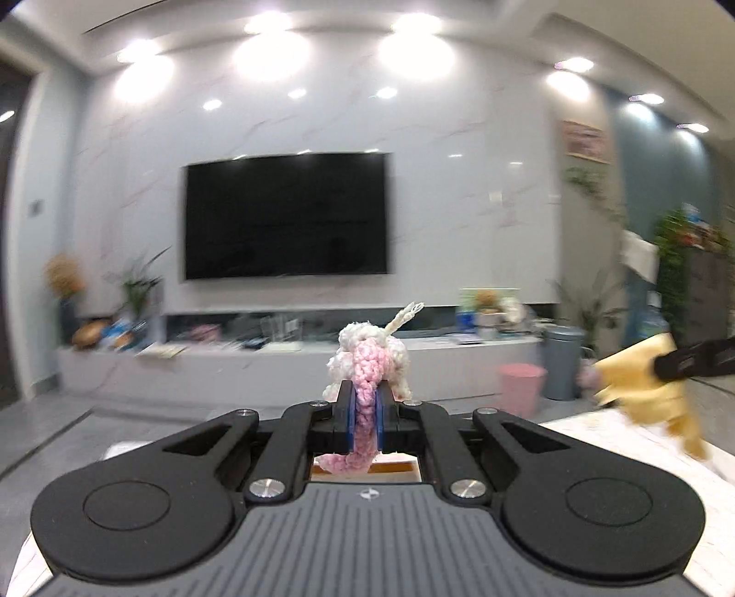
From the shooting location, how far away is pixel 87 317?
1805 millimetres

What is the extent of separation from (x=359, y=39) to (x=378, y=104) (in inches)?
21.27

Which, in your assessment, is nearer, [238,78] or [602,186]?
[238,78]

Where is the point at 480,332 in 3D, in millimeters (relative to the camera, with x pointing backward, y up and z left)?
(-1920, -151, -652)

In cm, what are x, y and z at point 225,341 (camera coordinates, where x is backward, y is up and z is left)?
(-188.6, -20.6, 83.1)

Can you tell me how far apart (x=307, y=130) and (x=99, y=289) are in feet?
5.642

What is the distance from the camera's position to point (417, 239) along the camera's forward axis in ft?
6.391

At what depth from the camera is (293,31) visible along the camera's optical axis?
1707 millimetres

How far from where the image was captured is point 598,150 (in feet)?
6.504

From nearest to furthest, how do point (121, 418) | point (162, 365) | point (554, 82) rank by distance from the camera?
point (121, 418), point (162, 365), point (554, 82)

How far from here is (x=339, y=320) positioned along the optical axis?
1.970m

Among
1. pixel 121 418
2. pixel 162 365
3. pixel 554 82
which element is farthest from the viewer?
pixel 554 82

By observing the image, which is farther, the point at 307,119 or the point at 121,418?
the point at 307,119

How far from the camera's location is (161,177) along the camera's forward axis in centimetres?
176.0

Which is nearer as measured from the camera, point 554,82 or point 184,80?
point 184,80

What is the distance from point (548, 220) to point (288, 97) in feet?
6.010

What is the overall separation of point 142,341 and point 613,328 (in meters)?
3.284

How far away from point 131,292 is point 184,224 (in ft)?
1.718

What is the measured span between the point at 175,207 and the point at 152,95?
90.4 cm

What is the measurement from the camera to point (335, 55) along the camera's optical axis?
5.772 feet

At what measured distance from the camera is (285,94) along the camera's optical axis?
1.770m

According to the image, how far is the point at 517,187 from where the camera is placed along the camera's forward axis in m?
1.961

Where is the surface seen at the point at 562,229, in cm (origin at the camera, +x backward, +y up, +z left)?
(-202.4, 51.8, -132.0)
